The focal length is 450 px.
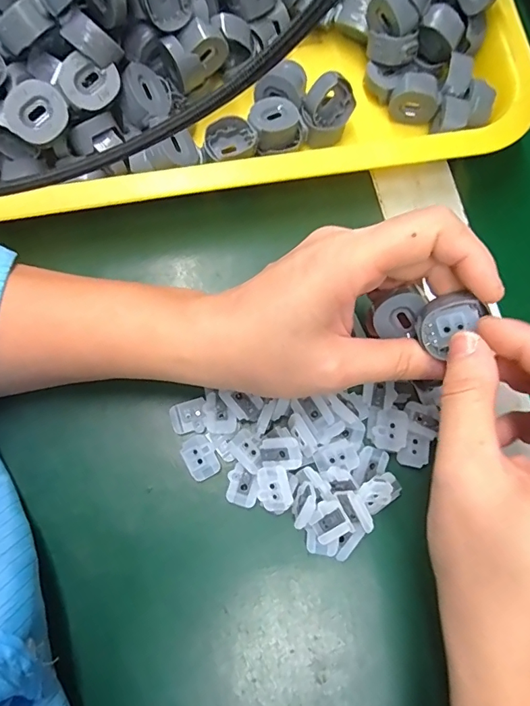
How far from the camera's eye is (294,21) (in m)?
0.288

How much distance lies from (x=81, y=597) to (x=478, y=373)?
8.20 inches

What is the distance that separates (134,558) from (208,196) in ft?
0.669

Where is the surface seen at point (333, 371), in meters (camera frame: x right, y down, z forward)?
(0.028, 0.008, 0.183)

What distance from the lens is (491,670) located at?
14.8 cm

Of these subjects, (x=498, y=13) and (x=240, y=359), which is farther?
(x=498, y=13)

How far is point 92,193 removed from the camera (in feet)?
0.774

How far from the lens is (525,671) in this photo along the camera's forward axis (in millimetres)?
143

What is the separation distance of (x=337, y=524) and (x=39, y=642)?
0.465ft

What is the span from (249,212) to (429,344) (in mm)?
143

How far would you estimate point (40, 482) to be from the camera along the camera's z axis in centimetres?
22.5

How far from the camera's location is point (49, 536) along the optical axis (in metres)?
0.218

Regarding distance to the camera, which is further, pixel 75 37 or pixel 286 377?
pixel 75 37

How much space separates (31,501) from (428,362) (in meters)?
0.200

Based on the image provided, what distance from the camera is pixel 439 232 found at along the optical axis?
0.164 meters

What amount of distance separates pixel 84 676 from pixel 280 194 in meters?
0.275

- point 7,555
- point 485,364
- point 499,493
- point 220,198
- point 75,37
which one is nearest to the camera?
point 499,493

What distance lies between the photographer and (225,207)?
27.5 cm

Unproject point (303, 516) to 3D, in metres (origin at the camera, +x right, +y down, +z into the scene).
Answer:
(0.019, 0.079, 0.215)

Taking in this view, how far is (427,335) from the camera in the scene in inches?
7.55

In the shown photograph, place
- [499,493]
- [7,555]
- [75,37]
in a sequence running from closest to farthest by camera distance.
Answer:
[499,493]
[7,555]
[75,37]

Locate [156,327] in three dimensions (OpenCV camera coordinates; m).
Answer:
(-0.047, -0.011, 0.197)

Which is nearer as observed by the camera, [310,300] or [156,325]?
[310,300]
